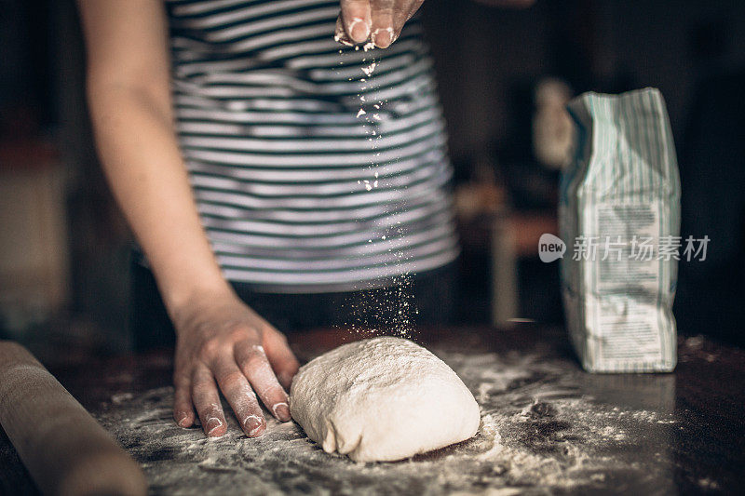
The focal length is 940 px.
The flour dusted dough at (x=383, y=400) or the paper flour bag, which one's closer? Use a full sentence.
Checking the paper flour bag against the flour dusted dough at (x=383, y=400), the one with less depth is the flour dusted dough.
What's the span of the flour dusted dough at (x=383, y=400) along its longest direction? Use a full sentence.
The true length of the flour dusted dough at (x=383, y=400), not its pixel size, is 14.7 centimeters.
Need to know how long the paper flour bag is before moving on. Use a full sentence.
The estimate for the length of the paper flour bag is 24.9 centimeters.
Planning a pinch grasp on the paper flour bag: how wide is it? Use a full sentence.
In reality, the paper flour bag is 10.7 centimeters wide.
